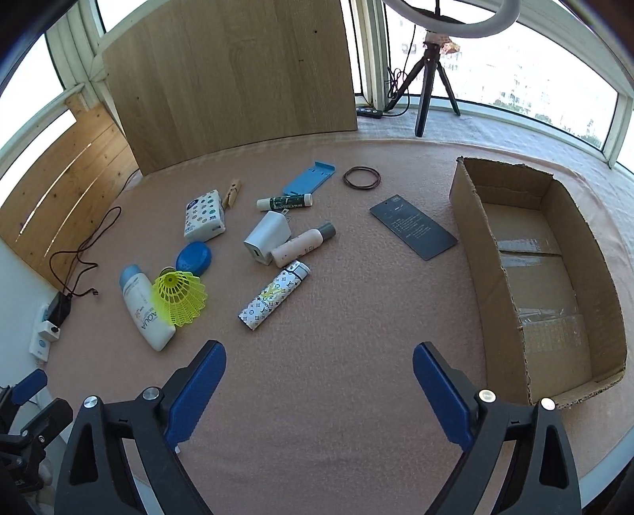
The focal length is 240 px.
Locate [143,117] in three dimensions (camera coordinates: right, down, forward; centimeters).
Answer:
(-41.1, -37.2, 37.3)

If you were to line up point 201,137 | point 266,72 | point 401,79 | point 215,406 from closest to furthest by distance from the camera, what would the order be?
point 215,406
point 266,72
point 401,79
point 201,137

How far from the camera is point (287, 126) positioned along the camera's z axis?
16.06 inches

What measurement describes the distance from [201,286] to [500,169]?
0.371 m

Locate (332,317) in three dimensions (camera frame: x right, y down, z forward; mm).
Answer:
(13, 39, 221)

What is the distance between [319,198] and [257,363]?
8.35 inches

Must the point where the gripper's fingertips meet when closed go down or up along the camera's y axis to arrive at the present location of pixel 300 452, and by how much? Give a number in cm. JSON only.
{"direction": "down", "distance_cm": 10.8}

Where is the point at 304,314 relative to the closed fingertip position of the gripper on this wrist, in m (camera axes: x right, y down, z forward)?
(-0.014, 0.000, 0.098)

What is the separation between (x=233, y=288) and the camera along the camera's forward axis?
0.840 feet

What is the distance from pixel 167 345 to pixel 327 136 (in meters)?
0.425

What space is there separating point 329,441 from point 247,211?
0.290 metres

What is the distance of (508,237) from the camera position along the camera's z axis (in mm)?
223

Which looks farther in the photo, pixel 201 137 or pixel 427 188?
pixel 201 137

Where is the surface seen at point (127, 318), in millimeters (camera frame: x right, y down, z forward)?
(-264, 60, 260)

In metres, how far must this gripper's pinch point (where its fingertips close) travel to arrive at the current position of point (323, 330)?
0.087

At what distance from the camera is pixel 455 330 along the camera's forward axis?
0.192 m

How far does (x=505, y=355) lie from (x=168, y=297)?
323mm

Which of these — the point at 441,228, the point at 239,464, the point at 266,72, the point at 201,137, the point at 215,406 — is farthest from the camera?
the point at 201,137

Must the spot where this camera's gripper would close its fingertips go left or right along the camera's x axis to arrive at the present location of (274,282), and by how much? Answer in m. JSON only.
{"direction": "left", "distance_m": 0.044}

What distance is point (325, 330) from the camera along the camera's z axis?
8.47 inches

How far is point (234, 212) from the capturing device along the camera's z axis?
324 mm

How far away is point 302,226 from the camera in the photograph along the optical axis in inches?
11.25

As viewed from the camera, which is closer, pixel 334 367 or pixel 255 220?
pixel 334 367

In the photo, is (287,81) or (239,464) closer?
(239,464)

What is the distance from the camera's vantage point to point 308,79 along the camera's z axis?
0.332 meters

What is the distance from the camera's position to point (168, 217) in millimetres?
357

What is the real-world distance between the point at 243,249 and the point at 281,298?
0.091 metres
